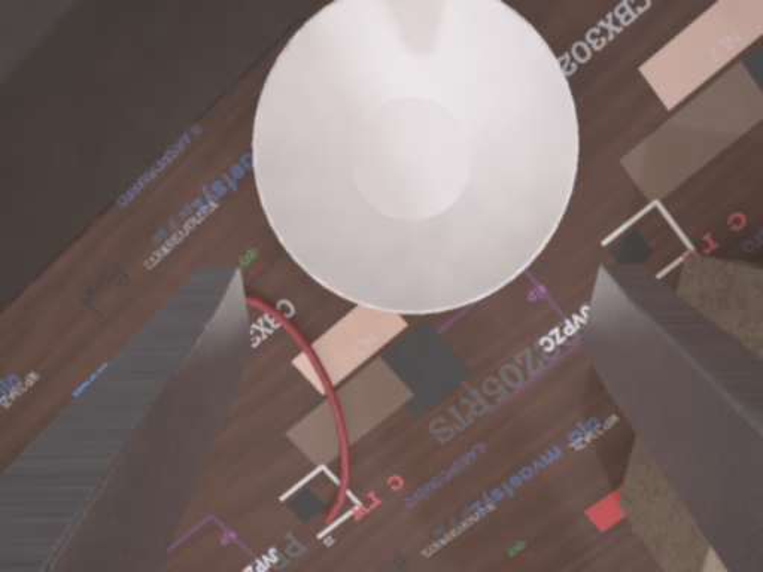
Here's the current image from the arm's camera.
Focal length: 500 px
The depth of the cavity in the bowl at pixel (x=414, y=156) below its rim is 3.3 cm.
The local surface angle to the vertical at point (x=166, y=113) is 0°.
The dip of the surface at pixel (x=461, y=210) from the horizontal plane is 38°.
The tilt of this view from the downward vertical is 12°.
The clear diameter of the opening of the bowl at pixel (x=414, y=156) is 12.6 cm.
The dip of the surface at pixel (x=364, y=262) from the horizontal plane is 42°.
